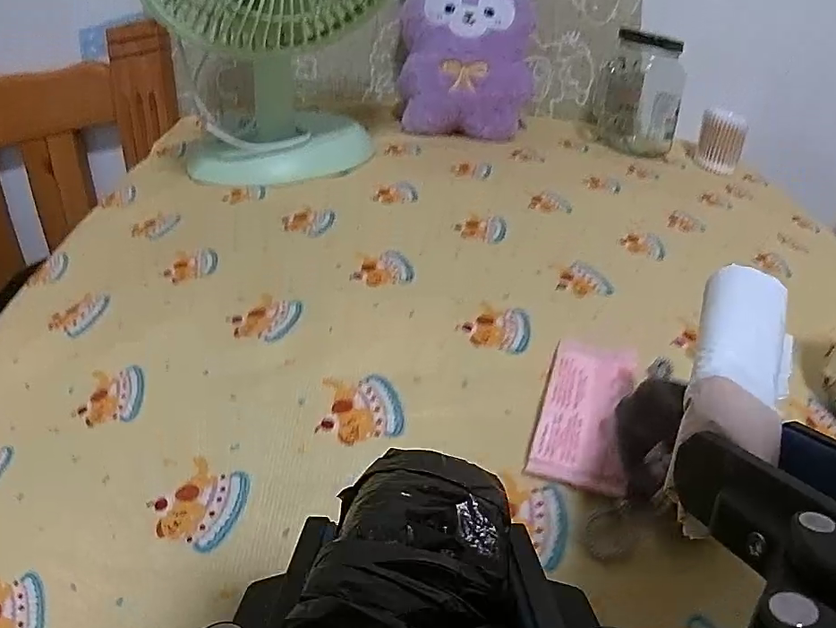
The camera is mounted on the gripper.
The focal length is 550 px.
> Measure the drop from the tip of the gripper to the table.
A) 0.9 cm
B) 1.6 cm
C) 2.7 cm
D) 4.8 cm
D)
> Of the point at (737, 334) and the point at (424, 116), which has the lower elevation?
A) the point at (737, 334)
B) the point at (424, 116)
B)
